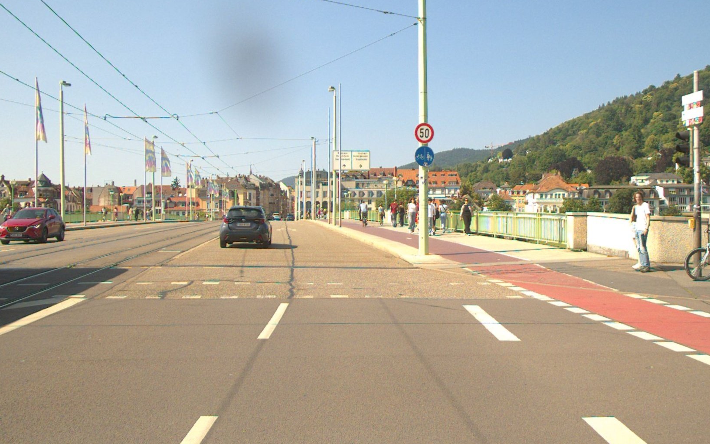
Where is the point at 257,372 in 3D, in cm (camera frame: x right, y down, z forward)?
(-91, 133, 660)

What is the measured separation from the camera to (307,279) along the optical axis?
14344 millimetres

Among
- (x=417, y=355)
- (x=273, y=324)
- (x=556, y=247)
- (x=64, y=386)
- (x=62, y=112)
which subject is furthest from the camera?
(x=62, y=112)

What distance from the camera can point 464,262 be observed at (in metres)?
18.2

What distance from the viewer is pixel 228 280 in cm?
1390

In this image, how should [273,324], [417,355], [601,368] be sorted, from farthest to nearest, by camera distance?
1. [273,324]
2. [417,355]
3. [601,368]

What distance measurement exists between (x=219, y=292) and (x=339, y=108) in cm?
3973

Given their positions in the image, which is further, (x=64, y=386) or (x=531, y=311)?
(x=531, y=311)

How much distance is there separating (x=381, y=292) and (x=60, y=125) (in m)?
48.7

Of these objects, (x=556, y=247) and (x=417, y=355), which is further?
(x=556, y=247)

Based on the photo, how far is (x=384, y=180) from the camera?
60032 millimetres

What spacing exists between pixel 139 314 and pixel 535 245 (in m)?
15.2

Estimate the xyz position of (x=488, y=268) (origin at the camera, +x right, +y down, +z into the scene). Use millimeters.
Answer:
(3223, 1065, 16898)

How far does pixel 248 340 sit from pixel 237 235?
16865mm

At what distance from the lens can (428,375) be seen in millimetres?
6397

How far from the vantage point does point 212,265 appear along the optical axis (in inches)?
674

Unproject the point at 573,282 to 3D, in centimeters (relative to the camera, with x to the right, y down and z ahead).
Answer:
(444, 117, 1412)

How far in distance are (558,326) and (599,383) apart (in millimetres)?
3038

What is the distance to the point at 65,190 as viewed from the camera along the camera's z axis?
54.6 meters

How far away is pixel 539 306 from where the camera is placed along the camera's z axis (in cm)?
1091

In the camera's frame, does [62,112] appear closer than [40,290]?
No

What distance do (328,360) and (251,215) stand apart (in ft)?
59.0

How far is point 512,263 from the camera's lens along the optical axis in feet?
57.0
